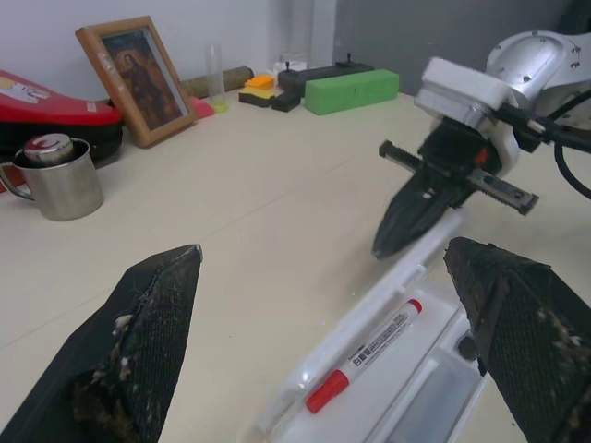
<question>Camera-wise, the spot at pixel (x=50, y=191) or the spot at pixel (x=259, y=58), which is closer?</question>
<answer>the spot at pixel (x=50, y=191)</answer>
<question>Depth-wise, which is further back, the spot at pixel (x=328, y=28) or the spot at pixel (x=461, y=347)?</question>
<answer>the spot at pixel (x=328, y=28)</answer>
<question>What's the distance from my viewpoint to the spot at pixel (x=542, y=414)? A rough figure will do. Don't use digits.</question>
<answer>seven centimetres</answer>
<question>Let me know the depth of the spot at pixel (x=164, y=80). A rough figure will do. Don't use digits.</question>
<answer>fifty-seven centimetres</answer>
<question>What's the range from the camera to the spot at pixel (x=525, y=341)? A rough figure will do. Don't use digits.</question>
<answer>seven centimetres</answer>
